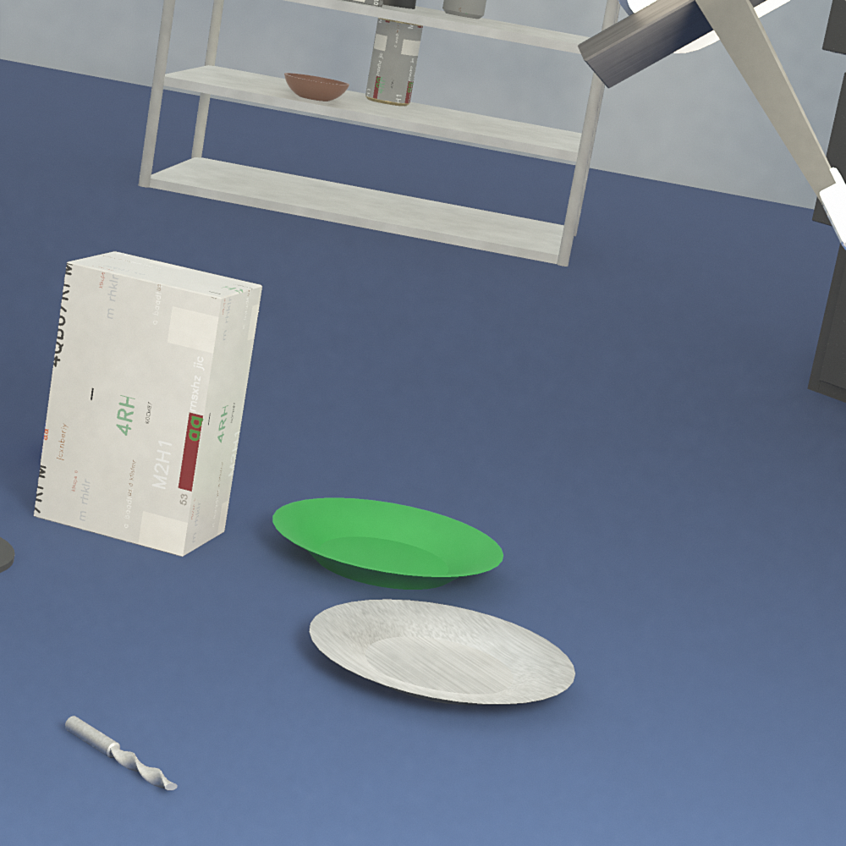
Please tell me the depth of point column 227, row 693 as seen from the camera. Reply in plain English. 102 centimeters.
How far away from the viewer does the plate seen at column 387, row 542 sit? Reply in plain English. Depth: 131 centimeters.
Hey, which is nearer the camera, point column 60, row 104 or the box seen at column 146, row 401? Reply in plain English. The box seen at column 146, row 401 is closer to the camera.
Depth of point column 692, row 239 from the viewer? Reply in plain English. It's about 316 centimeters away.
So how far away from us is point column 752, row 386 in this picture? Reply in plain English. It's 207 centimeters away.
